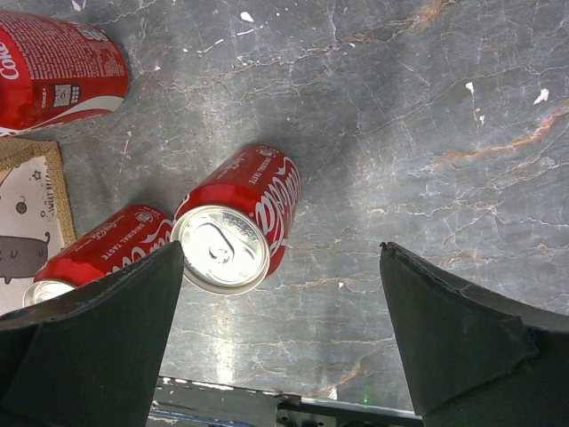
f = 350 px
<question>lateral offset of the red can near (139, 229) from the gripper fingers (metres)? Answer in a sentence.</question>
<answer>The off-center distance of the red can near (139, 229) from the gripper centerline is 0.110 metres to the left.</answer>
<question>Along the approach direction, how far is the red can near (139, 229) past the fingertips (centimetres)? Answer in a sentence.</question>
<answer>Only counting the approach direction, the red can near (139, 229) is forward of the fingertip plane by 7.9 centimetres.</answer>
